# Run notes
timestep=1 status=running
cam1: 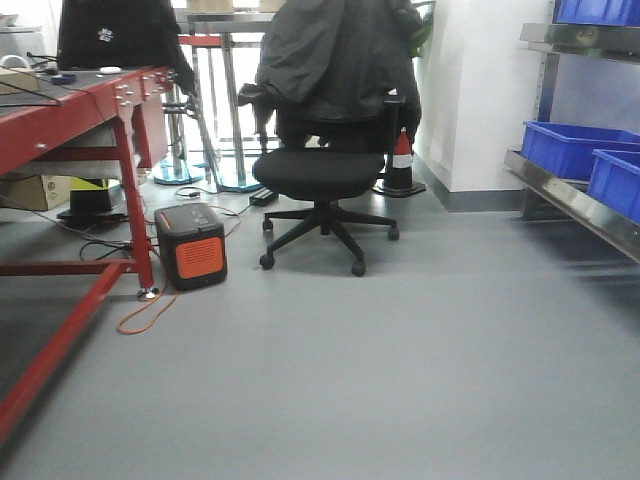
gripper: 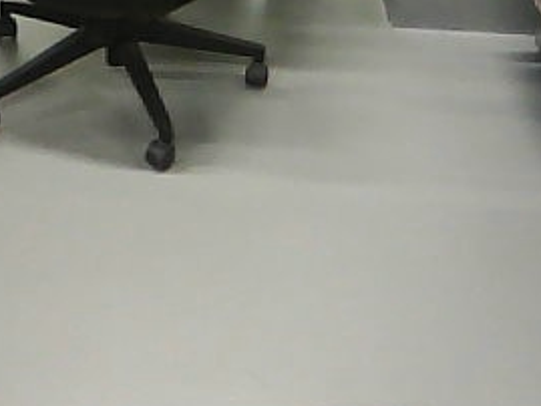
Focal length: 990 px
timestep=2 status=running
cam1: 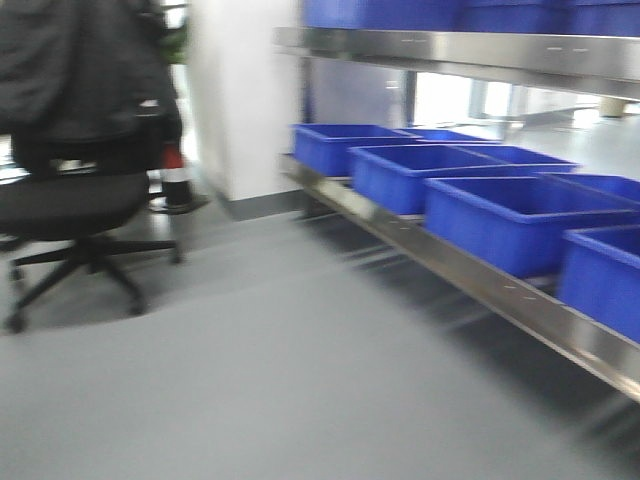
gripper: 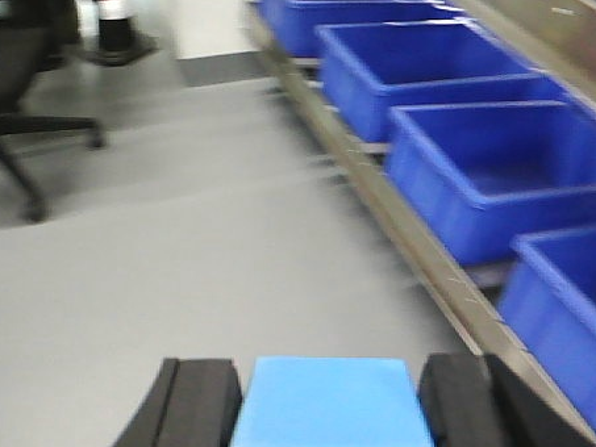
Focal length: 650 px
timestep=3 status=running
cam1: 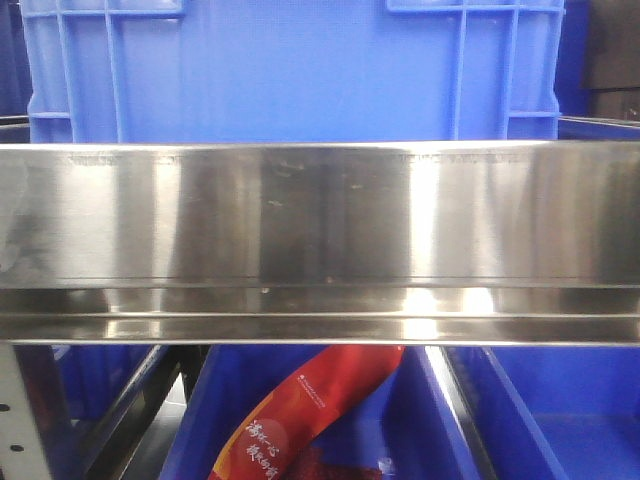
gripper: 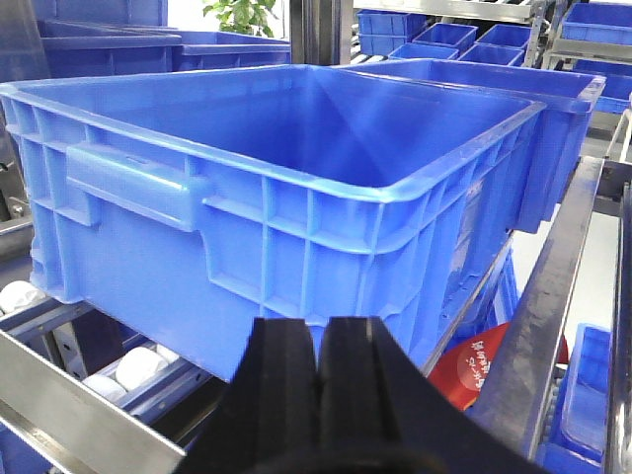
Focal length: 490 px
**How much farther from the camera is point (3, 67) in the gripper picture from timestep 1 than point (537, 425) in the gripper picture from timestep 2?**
2.09 m.

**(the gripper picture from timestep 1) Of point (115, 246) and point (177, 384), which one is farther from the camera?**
Point (115, 246).

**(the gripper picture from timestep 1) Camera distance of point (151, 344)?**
1.58 m.

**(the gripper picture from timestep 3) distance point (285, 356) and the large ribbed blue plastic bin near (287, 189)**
0.15 m.

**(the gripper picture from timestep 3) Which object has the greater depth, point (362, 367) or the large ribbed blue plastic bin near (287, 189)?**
The large ribbed blue plastic bin near (287, 189).

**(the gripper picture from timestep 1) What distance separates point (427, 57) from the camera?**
2.39 m.

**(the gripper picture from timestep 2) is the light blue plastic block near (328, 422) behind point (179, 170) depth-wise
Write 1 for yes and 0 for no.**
0

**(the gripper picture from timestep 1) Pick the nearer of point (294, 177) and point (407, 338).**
Point (407, 338).

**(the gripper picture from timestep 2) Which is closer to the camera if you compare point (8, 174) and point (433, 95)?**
Point (433, 95).

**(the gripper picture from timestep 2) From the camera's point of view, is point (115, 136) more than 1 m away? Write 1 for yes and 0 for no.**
1

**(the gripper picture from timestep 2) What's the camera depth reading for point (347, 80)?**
1.58 m.

